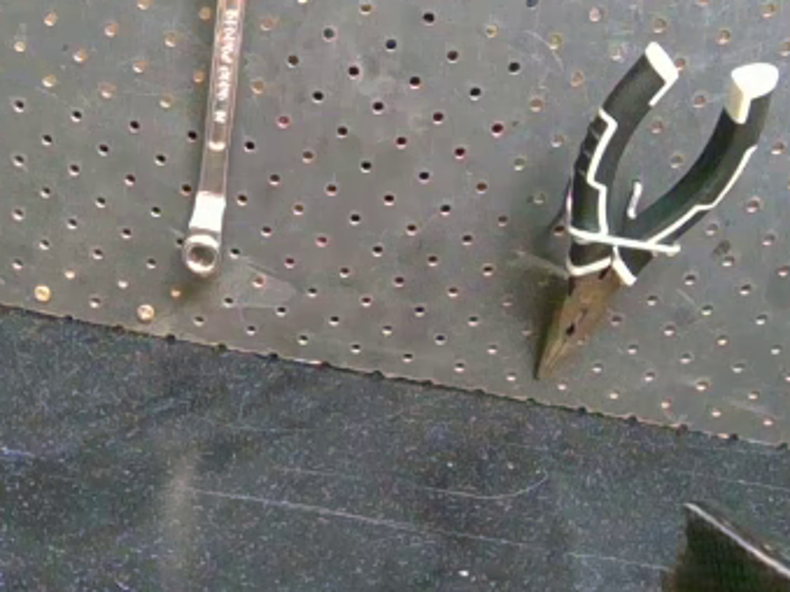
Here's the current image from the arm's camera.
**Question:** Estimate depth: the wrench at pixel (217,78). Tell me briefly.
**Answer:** Estimated at 31.0 cm.

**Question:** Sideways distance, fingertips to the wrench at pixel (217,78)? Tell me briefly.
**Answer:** 4.4 cm to the left, more or less.

